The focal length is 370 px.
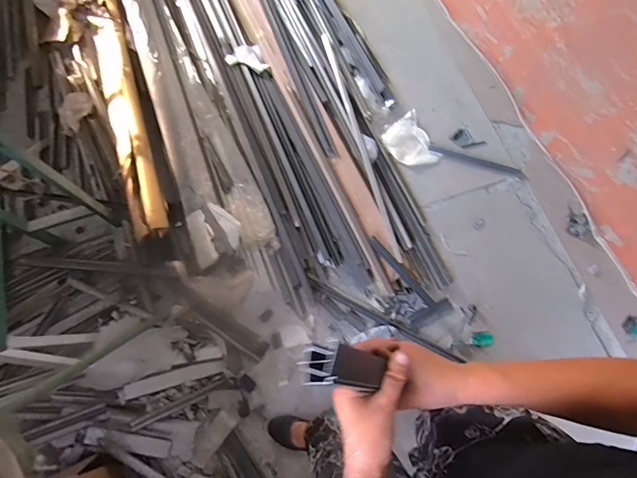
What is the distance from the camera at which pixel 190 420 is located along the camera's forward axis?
50.37 inches

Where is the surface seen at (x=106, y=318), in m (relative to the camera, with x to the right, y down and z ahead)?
(-0.715, 0.266, 1.296)

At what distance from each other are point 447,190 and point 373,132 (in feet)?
1.41

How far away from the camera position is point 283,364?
4.503 feet

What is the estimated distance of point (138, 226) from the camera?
139.0cm

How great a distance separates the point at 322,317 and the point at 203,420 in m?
0.52

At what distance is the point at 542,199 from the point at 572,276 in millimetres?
341

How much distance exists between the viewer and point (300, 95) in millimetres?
1687

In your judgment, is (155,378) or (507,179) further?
(507,179)

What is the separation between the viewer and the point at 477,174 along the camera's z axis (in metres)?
1.60

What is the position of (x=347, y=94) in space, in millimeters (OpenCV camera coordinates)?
(140, -682, 1680)

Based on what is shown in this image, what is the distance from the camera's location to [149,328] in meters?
1.37

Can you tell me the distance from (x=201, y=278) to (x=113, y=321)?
0.31m

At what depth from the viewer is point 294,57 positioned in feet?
5.81

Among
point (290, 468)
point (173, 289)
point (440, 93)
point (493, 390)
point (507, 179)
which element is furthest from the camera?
point (440, 93)

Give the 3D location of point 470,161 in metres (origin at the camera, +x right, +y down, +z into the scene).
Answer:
(0.697, -0.359, 1.635)

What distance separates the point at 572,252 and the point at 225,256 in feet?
4.56

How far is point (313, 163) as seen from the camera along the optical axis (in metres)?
1.57

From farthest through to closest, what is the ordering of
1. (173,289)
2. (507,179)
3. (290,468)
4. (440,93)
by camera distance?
(440,93)
(507,179)
(173,289)
(290,468)

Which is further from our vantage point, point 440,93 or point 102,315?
point 440,93

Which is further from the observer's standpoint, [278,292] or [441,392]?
[278,292]

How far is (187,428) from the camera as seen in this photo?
4.149 feet

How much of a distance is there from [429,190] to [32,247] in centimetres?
162.2
